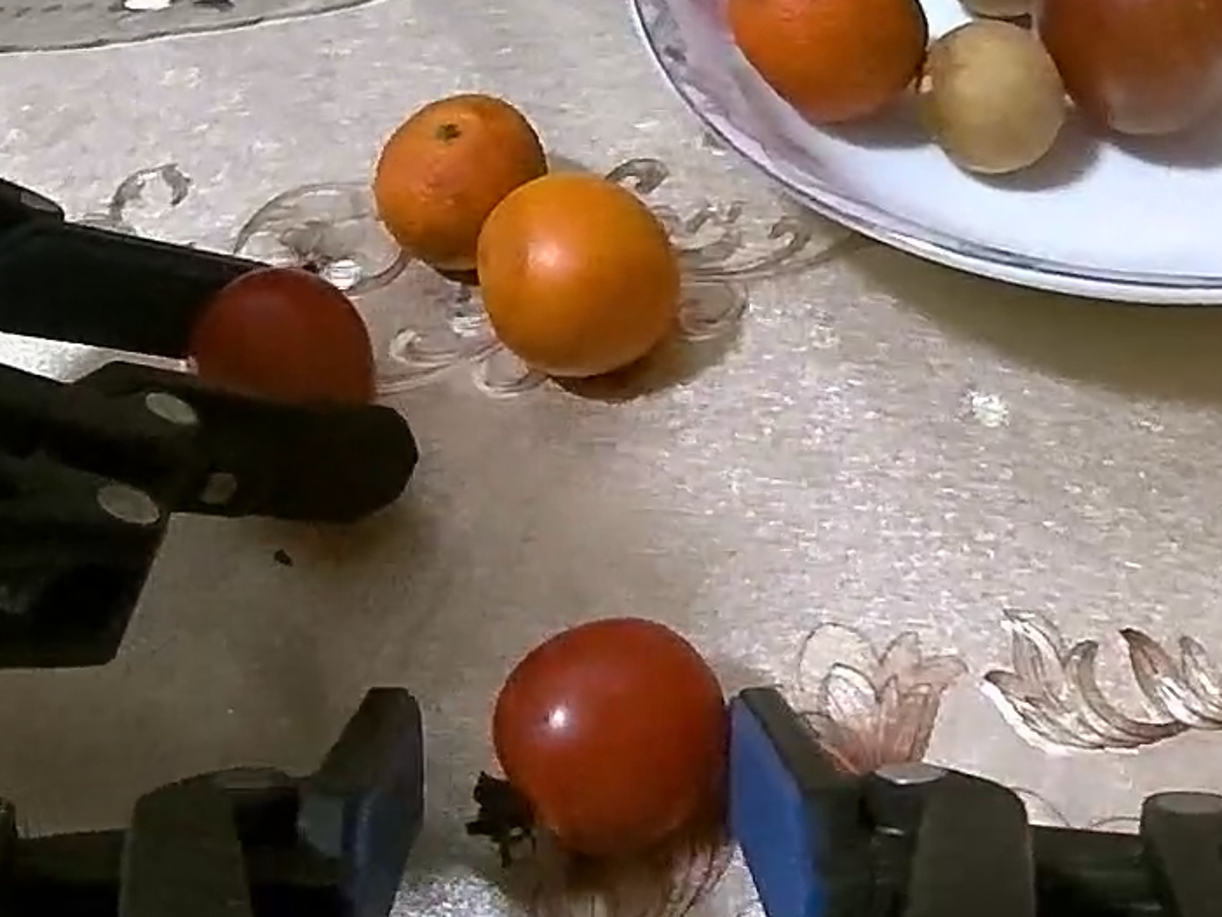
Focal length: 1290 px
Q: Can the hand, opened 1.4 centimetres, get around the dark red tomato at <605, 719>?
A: nope
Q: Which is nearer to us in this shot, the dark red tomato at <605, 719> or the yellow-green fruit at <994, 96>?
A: Depth-wise, of the dark red tomato at <605, 719> and the yellow-green fruit at <994, 96>, the nearer is the dark red tomato.
